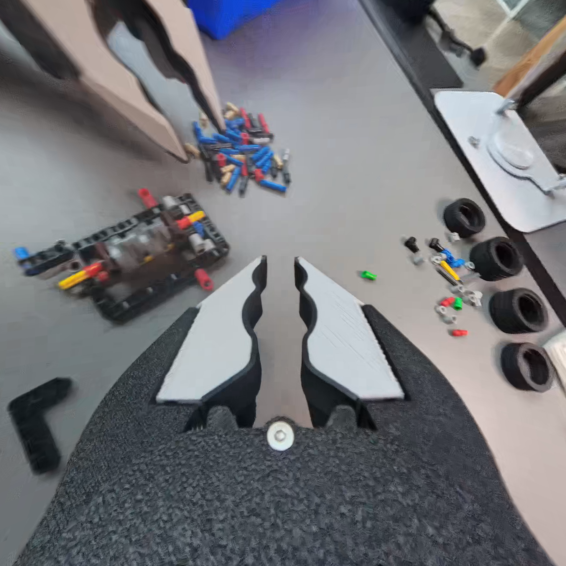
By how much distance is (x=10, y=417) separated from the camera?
0.404ft

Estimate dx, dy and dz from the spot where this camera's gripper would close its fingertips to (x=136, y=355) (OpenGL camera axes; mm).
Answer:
(-90, -59, 6)

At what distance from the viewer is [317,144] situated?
0.798ft

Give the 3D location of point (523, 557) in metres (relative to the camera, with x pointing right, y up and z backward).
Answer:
(0.040, -0.046, -0.040)

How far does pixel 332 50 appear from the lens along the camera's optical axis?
0.981ft

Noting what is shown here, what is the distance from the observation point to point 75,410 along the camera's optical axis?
131mm

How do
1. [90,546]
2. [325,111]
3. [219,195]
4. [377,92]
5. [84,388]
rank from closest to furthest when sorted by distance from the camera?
[90,546] → [84,388] → [219,195] → [325,111] → [377,92]

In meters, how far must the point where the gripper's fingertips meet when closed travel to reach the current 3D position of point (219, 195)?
0.09

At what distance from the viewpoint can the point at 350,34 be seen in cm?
32.0

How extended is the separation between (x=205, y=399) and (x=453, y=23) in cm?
338.8

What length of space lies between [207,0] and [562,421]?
1.642 ft

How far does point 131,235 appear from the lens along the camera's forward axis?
13.7 centimetres

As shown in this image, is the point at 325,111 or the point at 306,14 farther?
the point at 306,14

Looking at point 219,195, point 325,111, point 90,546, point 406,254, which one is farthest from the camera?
point 325,111

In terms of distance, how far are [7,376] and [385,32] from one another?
556 mm

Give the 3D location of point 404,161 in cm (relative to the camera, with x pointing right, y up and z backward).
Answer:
(13.9, 13.9, -27.1)

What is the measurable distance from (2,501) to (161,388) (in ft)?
0.44

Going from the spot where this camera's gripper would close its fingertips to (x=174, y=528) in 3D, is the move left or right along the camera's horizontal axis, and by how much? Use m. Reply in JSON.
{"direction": "left", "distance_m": 0.018}

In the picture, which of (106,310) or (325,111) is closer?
(106,310)

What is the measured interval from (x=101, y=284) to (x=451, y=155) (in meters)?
0.39

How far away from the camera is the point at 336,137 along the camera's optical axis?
0.831ft

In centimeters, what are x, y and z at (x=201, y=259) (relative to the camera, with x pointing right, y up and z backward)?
(-5.7, 1.7, -16.7)

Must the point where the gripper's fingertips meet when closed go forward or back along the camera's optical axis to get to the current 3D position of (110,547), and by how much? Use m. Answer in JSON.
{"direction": "back", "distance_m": 0.115}

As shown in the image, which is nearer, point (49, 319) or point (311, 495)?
point (311, 495)

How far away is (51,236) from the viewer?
6.06 inches

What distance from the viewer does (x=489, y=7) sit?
95.25 inches

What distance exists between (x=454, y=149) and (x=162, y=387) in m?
0.40
